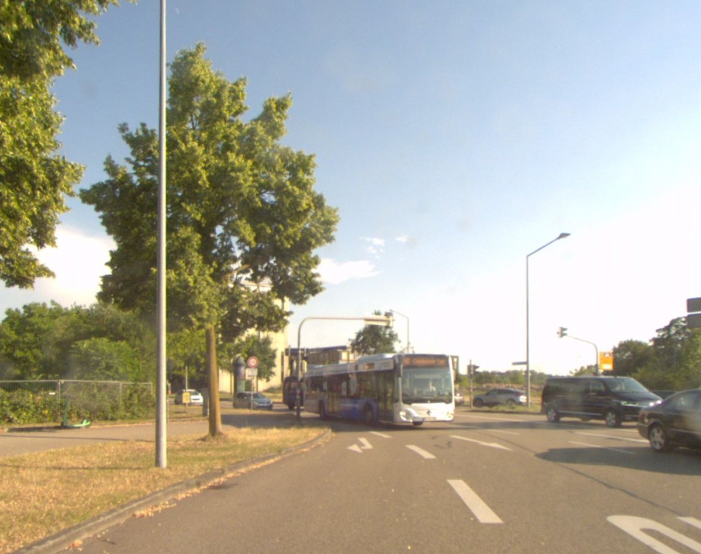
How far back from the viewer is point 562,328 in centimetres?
4114

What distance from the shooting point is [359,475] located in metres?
9.68

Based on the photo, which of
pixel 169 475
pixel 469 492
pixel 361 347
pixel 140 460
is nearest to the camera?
pixel 469 492

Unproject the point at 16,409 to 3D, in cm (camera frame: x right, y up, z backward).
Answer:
(-1396, -532, -2027)

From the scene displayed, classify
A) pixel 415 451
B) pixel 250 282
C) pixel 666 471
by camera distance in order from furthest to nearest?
1. pixel 250 282
2. pixel 415 451
3. pixel 666 471

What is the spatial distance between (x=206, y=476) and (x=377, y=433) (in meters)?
11.3

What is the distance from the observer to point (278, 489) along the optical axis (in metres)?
8.34

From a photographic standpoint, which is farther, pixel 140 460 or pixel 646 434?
pixel 646 434

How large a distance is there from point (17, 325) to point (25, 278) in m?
53.4

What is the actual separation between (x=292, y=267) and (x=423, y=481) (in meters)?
8.93

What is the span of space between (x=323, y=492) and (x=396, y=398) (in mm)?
12610

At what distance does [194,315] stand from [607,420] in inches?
662

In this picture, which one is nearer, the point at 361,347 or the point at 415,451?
the point at 415,451

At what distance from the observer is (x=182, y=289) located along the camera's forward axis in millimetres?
11260

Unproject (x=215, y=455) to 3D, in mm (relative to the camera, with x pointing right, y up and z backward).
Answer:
(-3260, -4225, -11985)

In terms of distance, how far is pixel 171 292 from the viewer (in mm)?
11330

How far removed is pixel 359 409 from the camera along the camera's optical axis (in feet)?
76.0

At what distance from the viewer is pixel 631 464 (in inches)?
442

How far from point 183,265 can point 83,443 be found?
574cm

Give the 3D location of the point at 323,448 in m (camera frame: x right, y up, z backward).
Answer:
(-0.80, -4.86, -14.61)

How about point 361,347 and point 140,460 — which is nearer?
point 140,460

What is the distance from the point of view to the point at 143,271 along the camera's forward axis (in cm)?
1454

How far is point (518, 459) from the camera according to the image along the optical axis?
1197 centimetres
